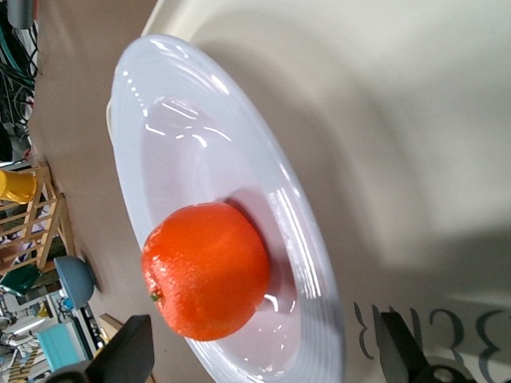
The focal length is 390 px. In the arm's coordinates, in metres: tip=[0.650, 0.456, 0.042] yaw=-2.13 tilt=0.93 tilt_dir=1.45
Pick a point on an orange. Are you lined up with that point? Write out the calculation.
Orange: pixel (205, 259)
Spot straight below the gripper: (335, 275)
Gap right in the image ≈ -0.045 m
Gap up in the image ≈ 0.007 m
Image right, in the arm's axes = (cos(yaw), sin(yaw)) = (cos(-2.13), sin(-2.13)) = (-0.531, -0.848)
Image up, in the arm's axes = (-sin(yaw), cos(yaw)) = (0.848, -0.531)
Move = gap right × image right + gap up × image up = -0.045 × (-0.531, -0.848) + 0.007 × (0.848, -0.531) = (0.030, 0.034) m
New position = tip + move = (0.650, 0.456) + (0.030, 0.034) = (0.680, 0.490) m
Distance to move = √(0.030² + 0.034²) = 0.045 m
Lined up (within 0.02 m)? 0.045 ≥ 0.02, so no
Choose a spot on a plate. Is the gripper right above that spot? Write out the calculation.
Plate: pixel (192, 141)
Spot straight below the gripper: (335, 275)
Gap right in the image ≈ -0.102 m
Gap up in the image ≈ 0.045 m
Image right, in the arm's axes = (cos(yaw), sin(yaw)) = (cos(-2.13), sin(-2.13)) = (-0.531, -0.848)
Image up, in the arm's axes = (-sin(yaw), cos(yaw)) = (0.848, -0.531)
Move = gap right × image right + gap up × image up = -0.102 × (-0.531, -0.848) + 0.045 × (0.848, -0.531) = (0.092, 0.063) m
New position = tip + move = (0.650, 0.456) + (0.092, 0.063) = (0.742, 0.519) m
Distance to move = √(0.092² + 0.063²) = 0.112 m
Lined up (within 0.02 m)? 0.112 ≥ 0.02, so no
